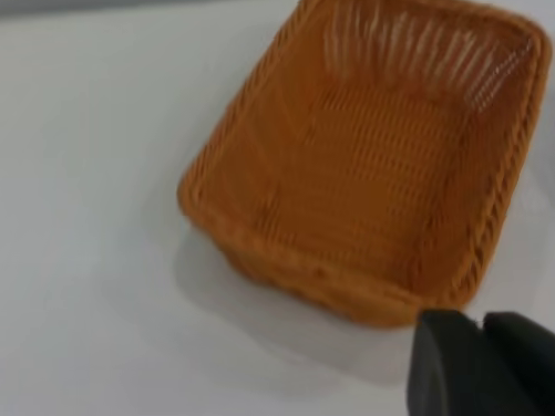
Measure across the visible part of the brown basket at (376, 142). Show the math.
Physical size ~ 22.5 cm
Opposite edges: (242, 86), (510, 199)
Apparent size = sqrt((510 - 242)**2 + (199 - 86)**2) = 291 px
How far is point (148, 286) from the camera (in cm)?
57.1
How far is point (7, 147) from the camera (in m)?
0.663
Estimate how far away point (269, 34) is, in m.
0.708
